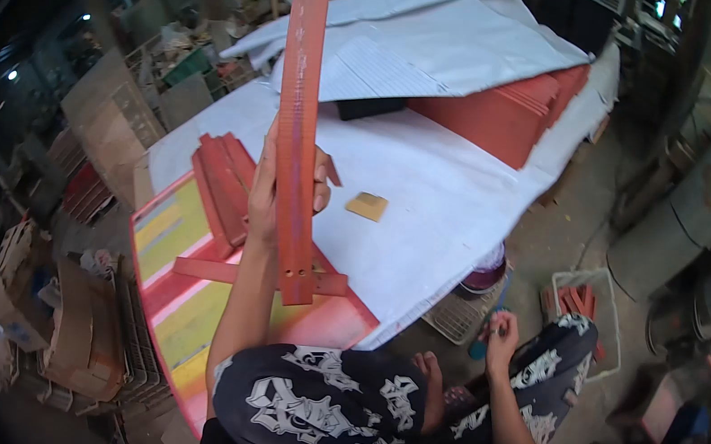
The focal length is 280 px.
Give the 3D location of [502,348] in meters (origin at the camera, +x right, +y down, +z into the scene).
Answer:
(0.271, 0.239, 0.424)

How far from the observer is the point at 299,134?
0.795 feet

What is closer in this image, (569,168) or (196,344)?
(196,344)

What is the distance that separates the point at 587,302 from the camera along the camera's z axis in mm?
832

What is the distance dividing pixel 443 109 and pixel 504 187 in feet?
0.738

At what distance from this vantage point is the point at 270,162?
0.248m

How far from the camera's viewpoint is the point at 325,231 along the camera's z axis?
501mm

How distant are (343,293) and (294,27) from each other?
0.368 meters

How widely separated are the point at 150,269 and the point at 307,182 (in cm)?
50.6

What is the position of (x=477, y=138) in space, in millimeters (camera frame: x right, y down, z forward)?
(267, -182, 545)

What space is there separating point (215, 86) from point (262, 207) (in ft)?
6.619

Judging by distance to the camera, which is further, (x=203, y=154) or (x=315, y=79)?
(x=203, y=154)

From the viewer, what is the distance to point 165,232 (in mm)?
540

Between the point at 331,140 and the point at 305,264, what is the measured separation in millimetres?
434

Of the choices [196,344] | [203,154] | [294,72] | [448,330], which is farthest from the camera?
[448,330]

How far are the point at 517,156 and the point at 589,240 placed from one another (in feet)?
3.577

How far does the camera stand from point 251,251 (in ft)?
0.947

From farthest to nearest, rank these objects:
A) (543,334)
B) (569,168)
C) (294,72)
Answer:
1. (569,168)
2. (543,334)
3. (294,72)

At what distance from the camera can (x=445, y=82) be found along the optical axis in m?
0.432

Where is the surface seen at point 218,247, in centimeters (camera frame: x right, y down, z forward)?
(-26.6, 5.2, 48.9)

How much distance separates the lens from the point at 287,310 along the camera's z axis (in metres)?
0.426

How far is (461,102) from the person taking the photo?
1.676 ft

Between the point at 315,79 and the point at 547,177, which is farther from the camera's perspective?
the point at 547,177
